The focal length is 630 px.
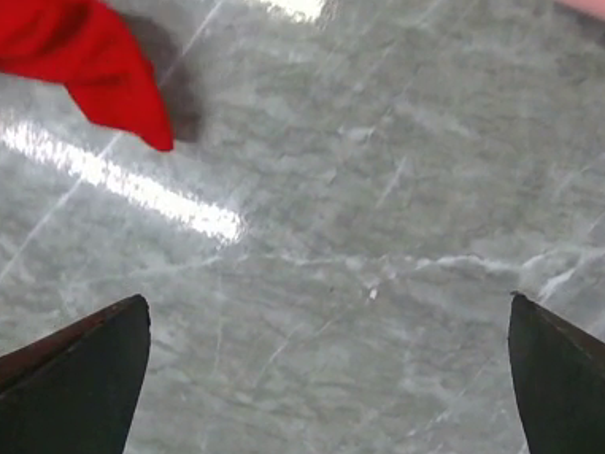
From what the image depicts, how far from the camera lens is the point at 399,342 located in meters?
0.327

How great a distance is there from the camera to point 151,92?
1.014 ft

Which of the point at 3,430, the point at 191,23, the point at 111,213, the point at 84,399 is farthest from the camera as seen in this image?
the point at 111,213

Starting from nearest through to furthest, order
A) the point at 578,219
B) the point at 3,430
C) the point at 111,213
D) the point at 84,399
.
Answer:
1. the point at 3,430
2. the point at 84,399
3. the point at 578,219
4. the point at 111,213

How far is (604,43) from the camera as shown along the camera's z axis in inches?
10.86

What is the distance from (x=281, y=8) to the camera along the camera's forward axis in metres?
0.306

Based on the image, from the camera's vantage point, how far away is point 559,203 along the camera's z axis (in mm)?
294

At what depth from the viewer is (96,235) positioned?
13.92 inches

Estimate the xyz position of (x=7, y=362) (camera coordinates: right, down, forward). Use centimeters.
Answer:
(-4.9, 2.3, 10.6)

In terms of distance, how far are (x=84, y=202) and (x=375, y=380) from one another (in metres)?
0.186

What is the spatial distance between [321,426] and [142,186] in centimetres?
16.4

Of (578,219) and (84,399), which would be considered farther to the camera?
(578,219)

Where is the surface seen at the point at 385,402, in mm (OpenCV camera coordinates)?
(45, 95, 335)

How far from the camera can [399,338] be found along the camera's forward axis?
32.6 cm

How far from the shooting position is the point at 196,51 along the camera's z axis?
320mm

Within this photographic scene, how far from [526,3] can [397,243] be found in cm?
12.9

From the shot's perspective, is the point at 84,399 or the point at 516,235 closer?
the point at 84,399

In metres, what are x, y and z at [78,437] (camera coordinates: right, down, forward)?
(-0.040, 0.038, 0.114)

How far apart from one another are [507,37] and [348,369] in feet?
0.612

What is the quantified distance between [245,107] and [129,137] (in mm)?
66

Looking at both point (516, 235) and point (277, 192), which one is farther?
point (277, 192)

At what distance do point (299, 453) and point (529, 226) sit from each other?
18.0 cm

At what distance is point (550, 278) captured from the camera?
30.2 centimetres
